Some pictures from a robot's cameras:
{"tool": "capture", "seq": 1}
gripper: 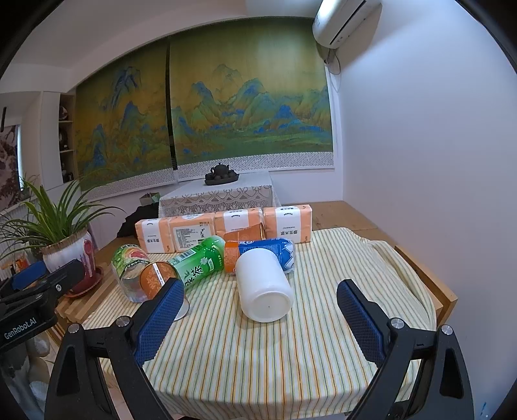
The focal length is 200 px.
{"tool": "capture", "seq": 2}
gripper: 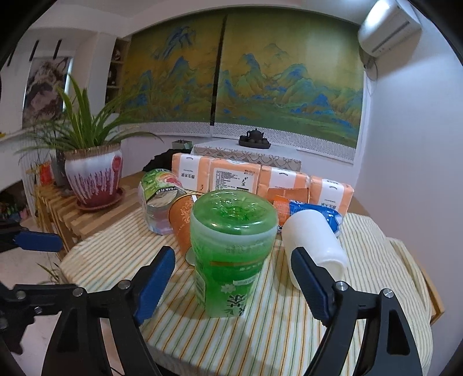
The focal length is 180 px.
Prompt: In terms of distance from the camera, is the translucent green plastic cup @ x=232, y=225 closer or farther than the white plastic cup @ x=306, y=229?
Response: Closer.

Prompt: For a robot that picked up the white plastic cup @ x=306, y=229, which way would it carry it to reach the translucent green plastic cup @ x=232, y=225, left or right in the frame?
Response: Left.

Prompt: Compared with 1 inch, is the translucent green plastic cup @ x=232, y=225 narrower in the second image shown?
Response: Nope.

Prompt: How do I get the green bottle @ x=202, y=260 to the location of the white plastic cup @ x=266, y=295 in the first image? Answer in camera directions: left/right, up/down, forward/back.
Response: 4.4 inches to the right, 0.9 inches down, 4.4 inches back.

